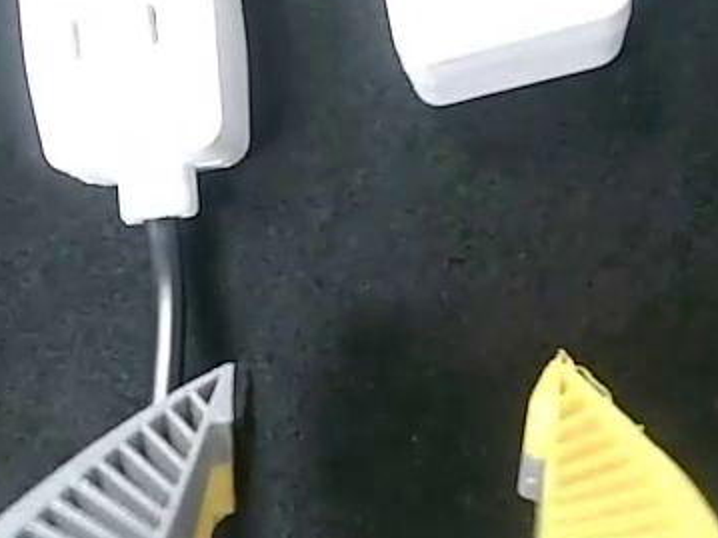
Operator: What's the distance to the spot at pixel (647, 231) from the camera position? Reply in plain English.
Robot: Looking through the camera, the spot at pixel (647, 231) is about 13.2 centimetres away.
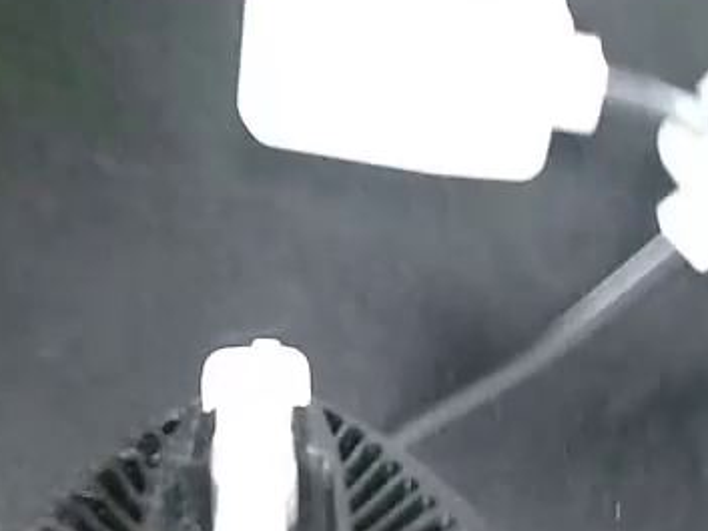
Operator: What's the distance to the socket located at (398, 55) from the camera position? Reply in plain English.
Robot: Looking through the camera, the socket located at (398, 55) is about 15.8 centimetres away.
